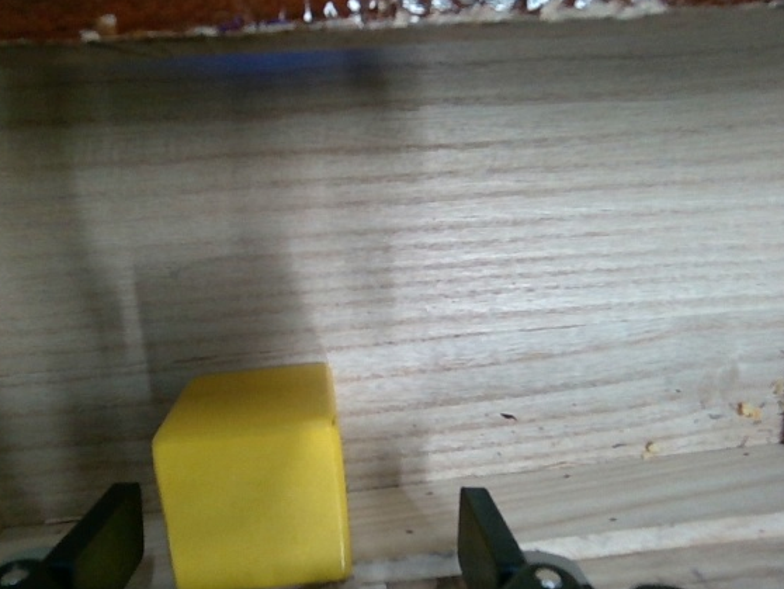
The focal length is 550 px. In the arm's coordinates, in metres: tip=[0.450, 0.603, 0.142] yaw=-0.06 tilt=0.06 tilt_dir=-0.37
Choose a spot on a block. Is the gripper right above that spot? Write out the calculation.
Block: pixel (259, 477)
Going straight down, the gripper lands at: (306, 500)
Gap right in the image: about -0.012 m
Gap up in the image: about 0.016 m
Image right, in the arm's axes = (cos(yaw), sin(yaw)) = (cos(-0.06), sin(-0.06)) = (0.998, -0.060)
Image up, in the arm's axes = (-sin(yaw), cos(yaw)) = (0.060, 0.998)
Move = gap right * image right + gap up * image up = -0.012 * (0.998, -0.060) + 0.016 * (0.060, 0.998) = (-0.011, 0.017) m
Target = tip + move = (0.450, 0.603) + (-0.011, 0.017) = (0.439, 0.620) m
Length of the move = sqrt((-0.011)^2 + 0.017^2) = 0.02025 m
Lined up (within 0.02 m)? 0.02025 >= 0.02, so no
